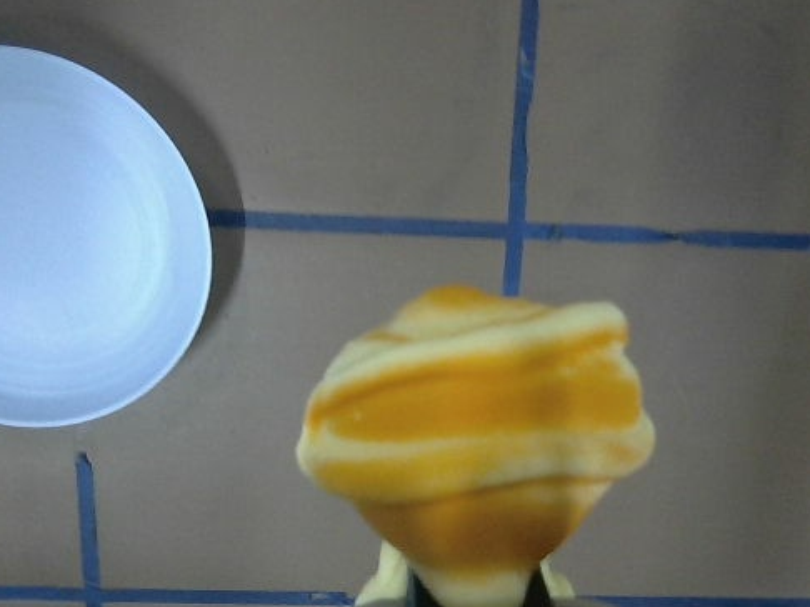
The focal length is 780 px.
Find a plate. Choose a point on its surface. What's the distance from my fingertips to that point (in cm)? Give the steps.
Where the fingertips would meet: pixel (467, 566), depth ~ 16.0 cm
Plate: pixel (32, 229), depth ~ 42.6 cm
Forward = object depth - fingertip depth = 42.6 - 16.0 = 26.6 cm
Right of the fingertips ~ -21.9 cm
Down from the fingertips ~ -8.9 cm
Straight-line distance = sqrt(forward**2 + right**2 + down**2) = sqrt(26.6**2 + (-21.9)**2 + (-8.9)**2) = 35.6 cm
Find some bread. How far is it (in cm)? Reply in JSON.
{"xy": [474, 427], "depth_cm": 12.4}
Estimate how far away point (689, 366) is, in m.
0.47
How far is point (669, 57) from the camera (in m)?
0.42
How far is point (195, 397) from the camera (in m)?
0.46
